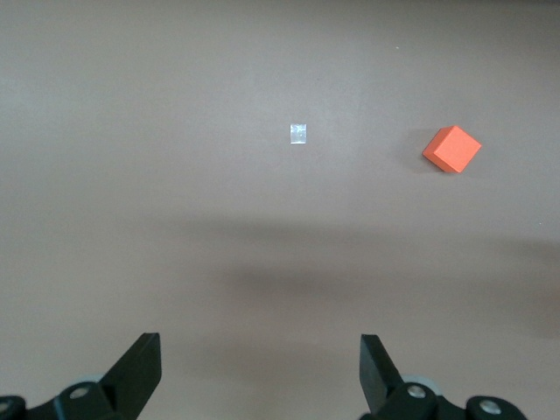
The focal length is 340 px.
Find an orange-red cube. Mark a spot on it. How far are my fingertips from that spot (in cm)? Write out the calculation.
Where the fingertips would meet: at (261, 342), depth: about 16.4 cm
Orange-red cube: at (451, 149), depth: about 48.2 cm
Forward = object depth - fingertip depth = 48.2 - 16.4 = 31.8 cm
Right of the fingertips: about 25.2 cm
Down from the fingertips: about -15.5 cm
Straight-line distance = sqrt(forward^2 + right^2 + down^2) = sqrt(31.8^2 + 25.2^2 + (-15.5)^2) = 43.4 cm
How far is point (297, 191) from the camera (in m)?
0.543
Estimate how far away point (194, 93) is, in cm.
52.5
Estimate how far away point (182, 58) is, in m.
0.517
